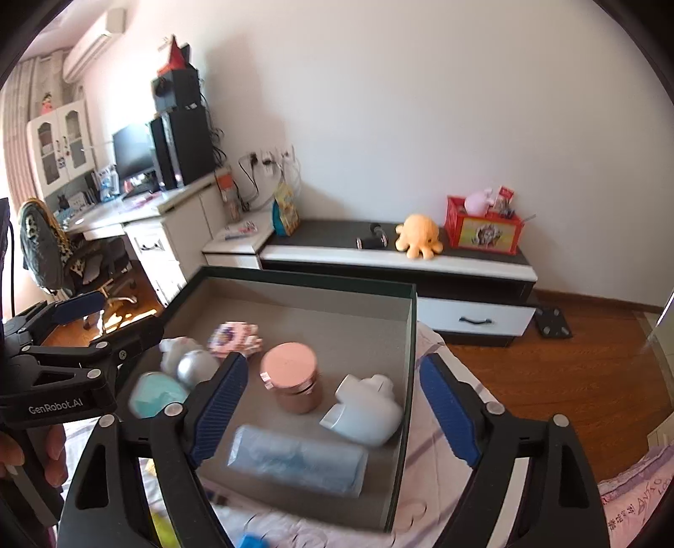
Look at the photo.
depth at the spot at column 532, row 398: 817 mm
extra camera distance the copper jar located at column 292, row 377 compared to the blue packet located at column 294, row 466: 60 mm
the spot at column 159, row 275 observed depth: 1046 mm
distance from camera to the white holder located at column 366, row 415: 169 mm
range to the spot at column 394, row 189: 1139 mm
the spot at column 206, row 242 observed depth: 1128 mm
